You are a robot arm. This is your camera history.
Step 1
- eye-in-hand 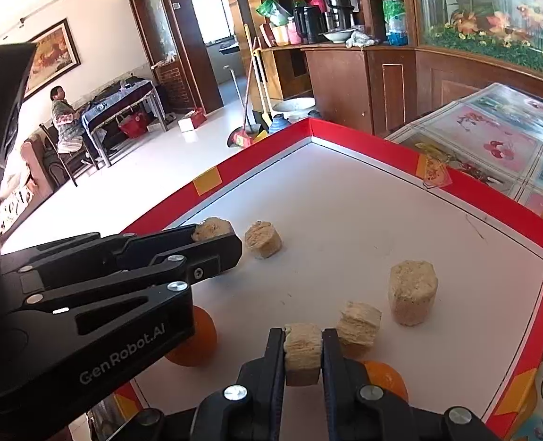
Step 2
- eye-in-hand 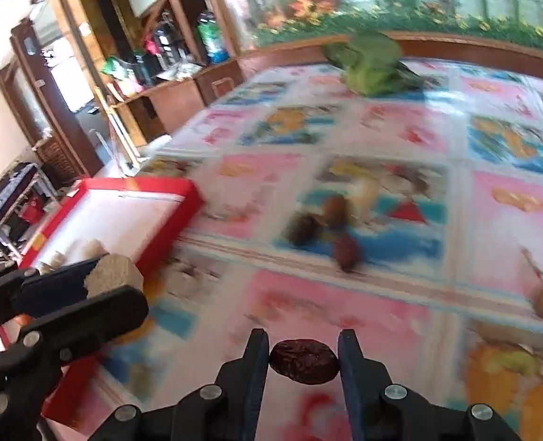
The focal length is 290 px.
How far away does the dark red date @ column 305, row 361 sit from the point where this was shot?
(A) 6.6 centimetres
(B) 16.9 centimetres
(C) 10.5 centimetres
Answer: (C) 10.5 centimetres
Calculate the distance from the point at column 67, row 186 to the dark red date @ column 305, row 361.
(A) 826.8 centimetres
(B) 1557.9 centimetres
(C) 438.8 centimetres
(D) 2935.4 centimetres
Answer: (C) 438.8 centimetres
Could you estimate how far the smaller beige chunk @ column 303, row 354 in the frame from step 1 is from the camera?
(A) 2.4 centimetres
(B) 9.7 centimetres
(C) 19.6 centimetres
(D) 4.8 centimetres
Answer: (B) 9.7 centimetres
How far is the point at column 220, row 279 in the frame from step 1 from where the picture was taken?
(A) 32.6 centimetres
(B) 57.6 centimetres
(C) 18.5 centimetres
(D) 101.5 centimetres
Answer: (C) 18.5 centimetres
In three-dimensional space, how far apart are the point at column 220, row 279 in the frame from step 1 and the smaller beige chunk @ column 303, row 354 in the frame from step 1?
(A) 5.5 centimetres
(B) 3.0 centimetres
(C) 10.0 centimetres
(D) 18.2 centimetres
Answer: (C) 10.0 centimetres
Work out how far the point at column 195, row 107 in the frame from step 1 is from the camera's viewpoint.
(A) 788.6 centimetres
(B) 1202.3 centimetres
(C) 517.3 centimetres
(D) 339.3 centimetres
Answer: (D) 339.3 centimetres
